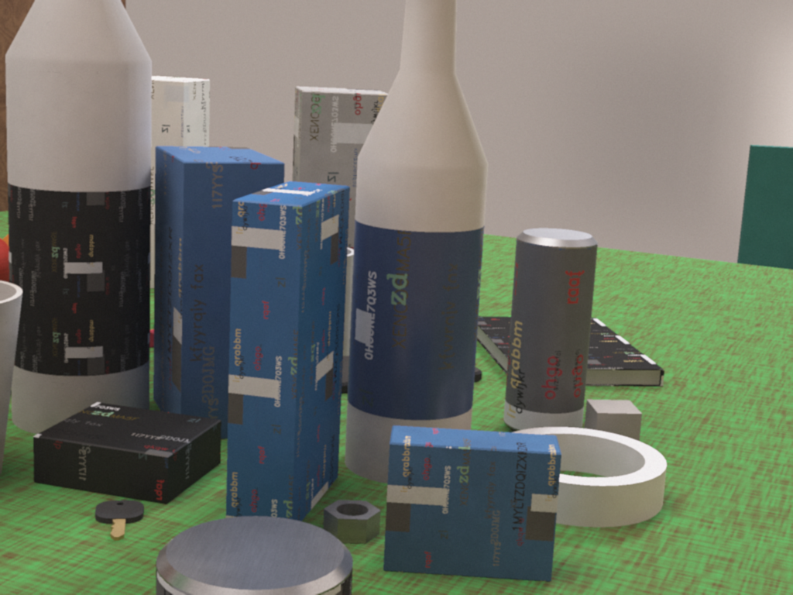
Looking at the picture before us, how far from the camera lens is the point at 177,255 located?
2.487ft

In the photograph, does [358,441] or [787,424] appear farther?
[787,424]

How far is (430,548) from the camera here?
23.48 inches

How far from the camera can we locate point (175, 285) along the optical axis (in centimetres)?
76.8

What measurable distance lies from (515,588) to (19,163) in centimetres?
39.2

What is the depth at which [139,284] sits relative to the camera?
77.6 cm

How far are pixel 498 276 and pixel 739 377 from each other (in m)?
0.41

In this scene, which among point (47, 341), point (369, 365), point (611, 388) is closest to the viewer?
point (369, 365)

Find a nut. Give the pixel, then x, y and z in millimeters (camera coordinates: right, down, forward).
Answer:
(352, 521), at (-22, 115, 628)

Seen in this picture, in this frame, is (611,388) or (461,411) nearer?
(461,411)

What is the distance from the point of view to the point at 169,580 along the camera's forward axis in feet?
1.67

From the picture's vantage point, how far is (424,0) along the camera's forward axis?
68.1 cm

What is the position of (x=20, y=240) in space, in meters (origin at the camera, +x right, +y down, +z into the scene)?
(-0.231, -0.035, 0.752)

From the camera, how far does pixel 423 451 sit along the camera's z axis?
0.59 metres

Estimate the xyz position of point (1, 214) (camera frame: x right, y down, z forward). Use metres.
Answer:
(-0.515, -0.108, 1.599)

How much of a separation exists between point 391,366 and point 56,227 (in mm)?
221

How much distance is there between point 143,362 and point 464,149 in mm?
260

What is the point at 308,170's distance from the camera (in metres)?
1.01
